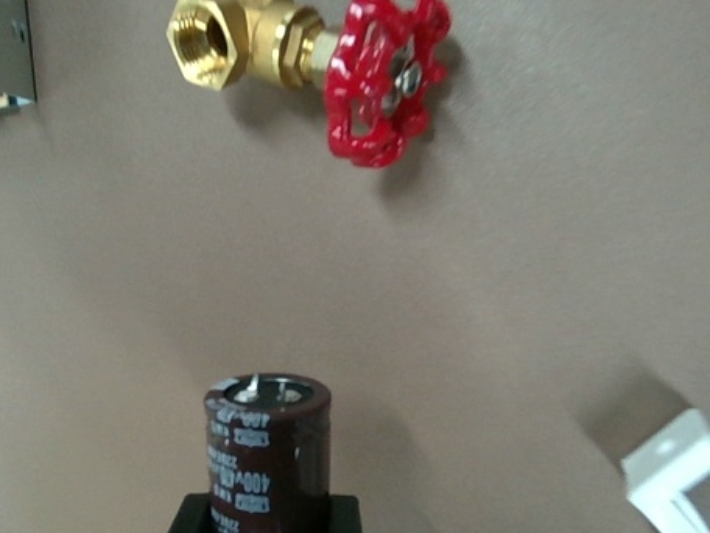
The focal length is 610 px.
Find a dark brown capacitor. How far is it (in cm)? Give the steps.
Pixel: (268, 418)
Endpoints: (210, 483), (327, 483)
Size in pixels = 327 − 210 = 117 px
Physical size ≈ 2.7 cm
Depth = focal length × physical size ÷ size in pixels = 610 × 2.7 ÷ 117 = 14.1 cm
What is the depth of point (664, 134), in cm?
16.2
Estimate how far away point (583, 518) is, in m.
0.182
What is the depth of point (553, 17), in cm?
16.9
